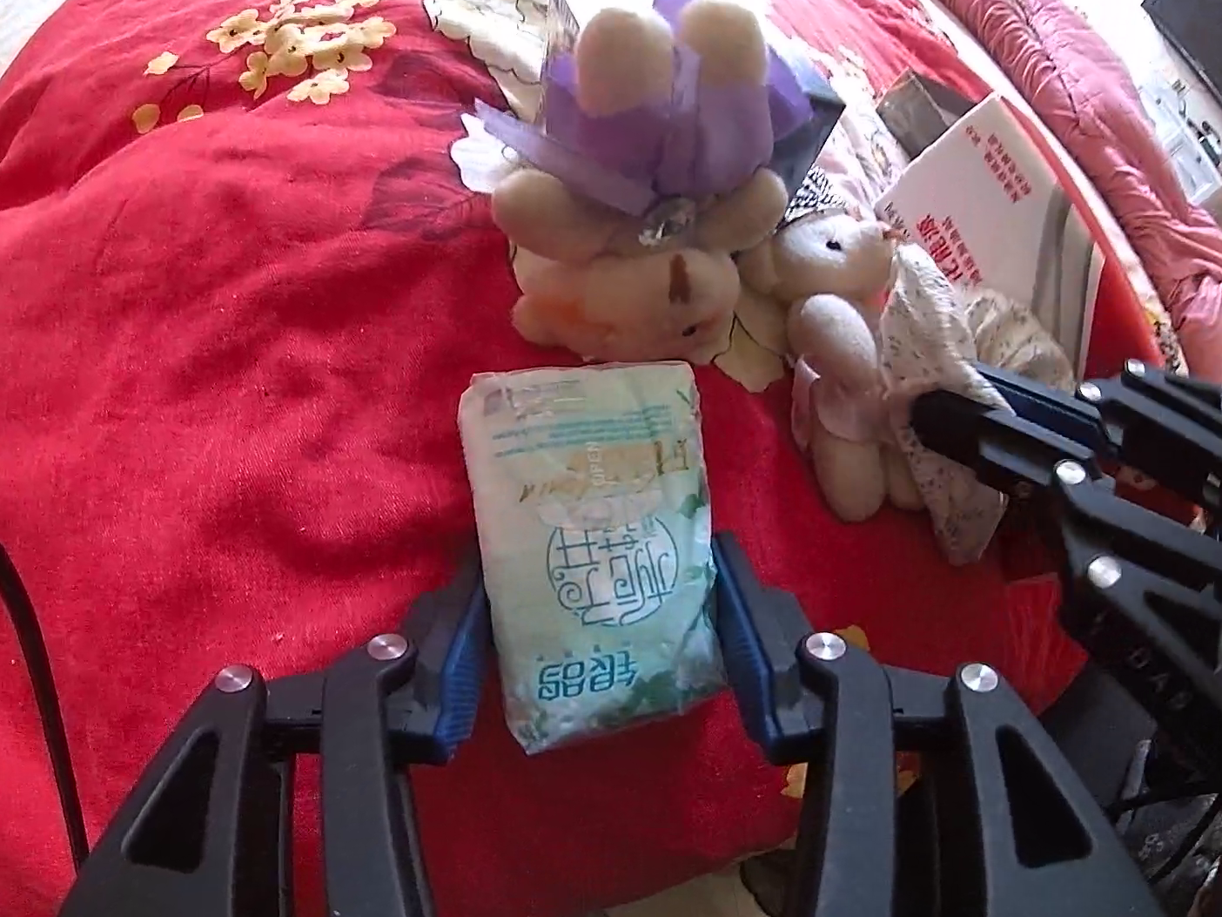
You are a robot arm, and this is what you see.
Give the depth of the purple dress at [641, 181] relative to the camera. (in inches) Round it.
~4 inches
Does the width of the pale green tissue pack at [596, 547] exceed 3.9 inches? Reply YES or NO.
NO
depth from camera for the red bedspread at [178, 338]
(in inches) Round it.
~4 inches
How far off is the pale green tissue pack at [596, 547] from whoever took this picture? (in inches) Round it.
~4 inches
